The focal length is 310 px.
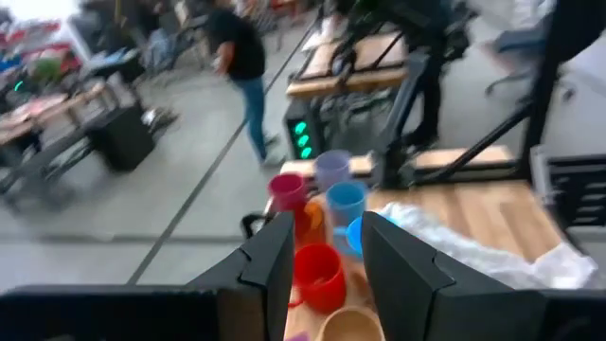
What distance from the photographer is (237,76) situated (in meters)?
2.418

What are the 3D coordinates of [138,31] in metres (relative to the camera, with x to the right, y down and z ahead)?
(-2.402, -2.042, 4.383)

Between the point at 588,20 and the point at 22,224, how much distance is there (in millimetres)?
4205

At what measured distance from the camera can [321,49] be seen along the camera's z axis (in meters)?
2.430

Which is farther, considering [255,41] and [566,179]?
[255,41]

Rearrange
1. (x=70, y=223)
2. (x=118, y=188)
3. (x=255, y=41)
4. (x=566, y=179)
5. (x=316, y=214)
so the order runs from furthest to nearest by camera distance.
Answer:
1. (x=118, y=188)
2. (x=70, y=223)
3. (x=255, y=41)
4. (x=566, y=179)
5. (x=316, y=214)

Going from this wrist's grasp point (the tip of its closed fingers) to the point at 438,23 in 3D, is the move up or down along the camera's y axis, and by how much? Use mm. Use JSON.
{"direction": "up", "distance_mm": 374}

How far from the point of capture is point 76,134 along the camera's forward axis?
3.322 m

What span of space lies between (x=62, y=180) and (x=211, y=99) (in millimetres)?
2373

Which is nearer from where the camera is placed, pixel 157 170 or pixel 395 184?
pixel 395 184

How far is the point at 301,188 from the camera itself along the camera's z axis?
1.928ft

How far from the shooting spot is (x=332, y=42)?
248.0 cm

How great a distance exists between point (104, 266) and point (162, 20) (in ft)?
12.814

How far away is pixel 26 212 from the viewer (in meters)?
3.161

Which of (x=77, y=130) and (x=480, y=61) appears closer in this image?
(x=77, y=130)

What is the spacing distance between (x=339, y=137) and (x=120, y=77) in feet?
9.532

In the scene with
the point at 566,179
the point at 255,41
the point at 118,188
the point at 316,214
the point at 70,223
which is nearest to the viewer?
the point at 316,214

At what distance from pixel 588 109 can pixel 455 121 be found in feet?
3.408

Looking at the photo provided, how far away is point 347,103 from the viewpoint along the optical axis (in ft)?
10.240

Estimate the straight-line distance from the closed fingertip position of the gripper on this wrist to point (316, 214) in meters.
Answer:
0.491

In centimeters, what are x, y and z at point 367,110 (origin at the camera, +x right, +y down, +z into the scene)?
(63.1, -63.3, 309.0)

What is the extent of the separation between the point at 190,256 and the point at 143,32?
381.8 cm

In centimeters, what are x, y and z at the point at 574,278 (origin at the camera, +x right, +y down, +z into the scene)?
(49.5, 19.3, 55.8)

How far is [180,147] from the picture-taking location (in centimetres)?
386.1

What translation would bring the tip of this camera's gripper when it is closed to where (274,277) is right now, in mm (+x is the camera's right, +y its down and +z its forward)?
(-17, 3, -45)

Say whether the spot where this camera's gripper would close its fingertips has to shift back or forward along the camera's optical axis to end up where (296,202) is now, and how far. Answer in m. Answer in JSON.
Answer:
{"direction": "forward", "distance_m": 0.481}

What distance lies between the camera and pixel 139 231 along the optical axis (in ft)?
8.393
